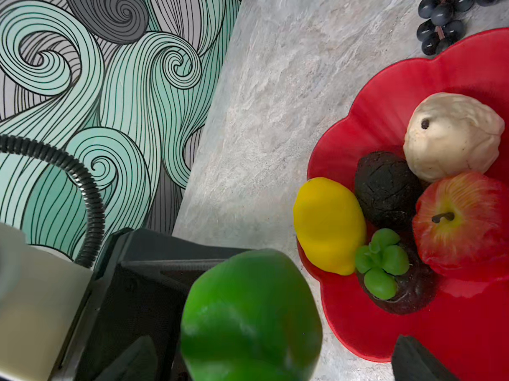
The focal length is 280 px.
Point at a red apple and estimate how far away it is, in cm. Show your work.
Location: (473, 222)
Opposite edges: (456, 175), (489, 284)
Apparent span = sqrt((489 - 456)^2 + (284 - 175)^2) = 114 px
Physical span: about 7.2 cm
Depth = focal length * physical span / apparent span = 280 * 7.2 / 114 = 17.7 cm
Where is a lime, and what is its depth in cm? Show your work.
Location: (251, 331)
Opposite edges: (185, 366), (315, 303)
Apparent span = sqrt((315 - 185)^2 + (366 - 303)^2) = 144 px
Physical span: about 4.4 cm
Depth = focal length * physical span / apparent span = 280 * 4.4 / 144 = 8.6 cm
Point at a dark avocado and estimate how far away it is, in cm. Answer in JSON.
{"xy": [386, 190], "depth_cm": 23.9}
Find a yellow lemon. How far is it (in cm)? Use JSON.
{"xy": [329, 230], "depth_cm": 24.9}
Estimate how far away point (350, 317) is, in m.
0.25
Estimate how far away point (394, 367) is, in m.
0.10
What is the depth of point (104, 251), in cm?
14.8
